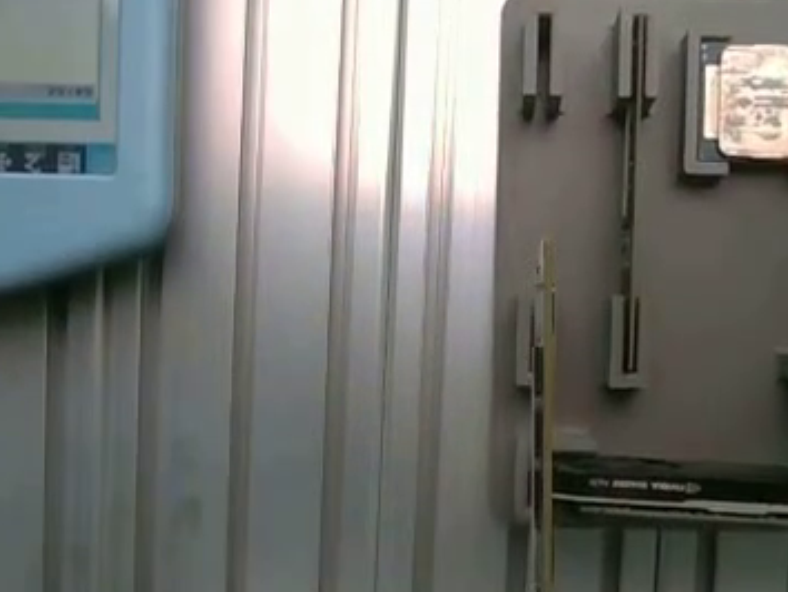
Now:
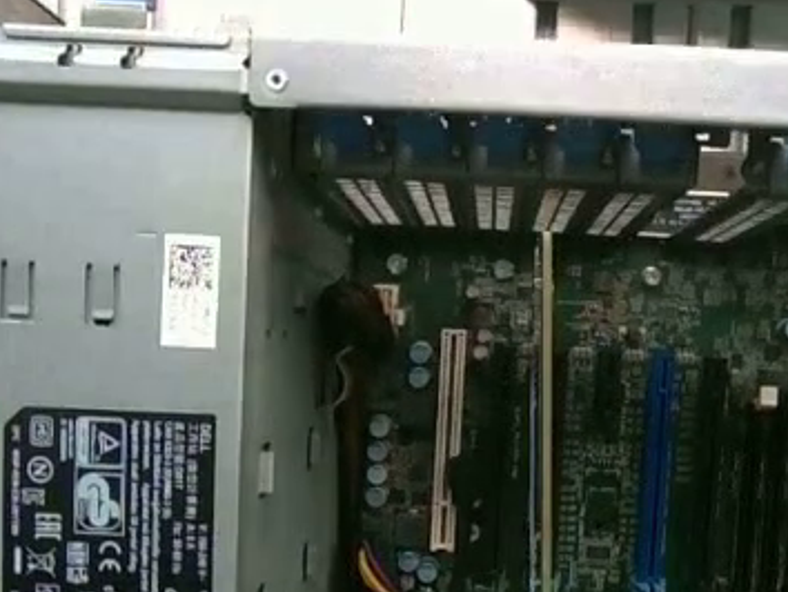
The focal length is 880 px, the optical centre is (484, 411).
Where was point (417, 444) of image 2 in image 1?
out of view
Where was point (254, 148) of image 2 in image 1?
out of view
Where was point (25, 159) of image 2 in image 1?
out of view
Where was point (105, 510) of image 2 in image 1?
out of view
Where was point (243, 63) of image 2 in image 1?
out of view
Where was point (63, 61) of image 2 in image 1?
out of view
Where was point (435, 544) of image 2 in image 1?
out of view
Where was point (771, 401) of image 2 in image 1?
out of view
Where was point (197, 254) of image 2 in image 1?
out of view
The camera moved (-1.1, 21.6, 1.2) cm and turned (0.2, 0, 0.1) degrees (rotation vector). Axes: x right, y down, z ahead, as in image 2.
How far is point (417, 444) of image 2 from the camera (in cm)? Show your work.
Match in image 1: out of view, so can't triangulate
Estimated depth: about 34.7 cm
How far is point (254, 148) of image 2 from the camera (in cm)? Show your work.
Match in image 1: out of view, so can't triangulate
Estimated depth: about 20.2 cm
